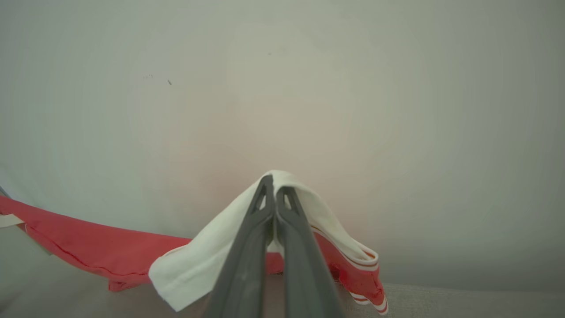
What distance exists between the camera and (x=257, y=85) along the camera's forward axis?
10.28 inches

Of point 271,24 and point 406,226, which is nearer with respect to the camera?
point 271,24

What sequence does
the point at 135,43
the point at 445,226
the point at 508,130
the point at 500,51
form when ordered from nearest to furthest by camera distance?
the point at 500,51, the point at 508,130, the point at 445,226, the point at 135,43

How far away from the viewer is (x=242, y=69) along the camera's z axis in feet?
0.85

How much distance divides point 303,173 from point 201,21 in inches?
8.81

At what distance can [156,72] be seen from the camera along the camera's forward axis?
0.999 ft

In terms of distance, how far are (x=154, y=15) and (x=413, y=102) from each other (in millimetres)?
320

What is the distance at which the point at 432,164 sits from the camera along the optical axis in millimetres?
234

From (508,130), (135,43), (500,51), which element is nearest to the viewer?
(500,51)

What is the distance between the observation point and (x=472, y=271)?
27.5 centimetres

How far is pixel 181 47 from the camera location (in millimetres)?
273

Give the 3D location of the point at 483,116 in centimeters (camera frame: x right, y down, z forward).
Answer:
(19.1, -3.9, 19.8)

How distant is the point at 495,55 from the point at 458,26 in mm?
41

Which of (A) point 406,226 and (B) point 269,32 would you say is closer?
(B) point 269,32

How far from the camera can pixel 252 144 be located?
305mm

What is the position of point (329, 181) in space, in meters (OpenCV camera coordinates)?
(0.064, 0.031, 0.290)

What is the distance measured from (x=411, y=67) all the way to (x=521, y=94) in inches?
3.80

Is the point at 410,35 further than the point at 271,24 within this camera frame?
No

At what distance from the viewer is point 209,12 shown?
0.790 feet

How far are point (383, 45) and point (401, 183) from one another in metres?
0.15

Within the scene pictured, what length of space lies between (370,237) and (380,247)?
22 millimetres

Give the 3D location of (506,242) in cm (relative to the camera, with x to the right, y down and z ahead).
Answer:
(26.7, 10.1, 24.2)

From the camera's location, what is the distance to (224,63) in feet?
0.86
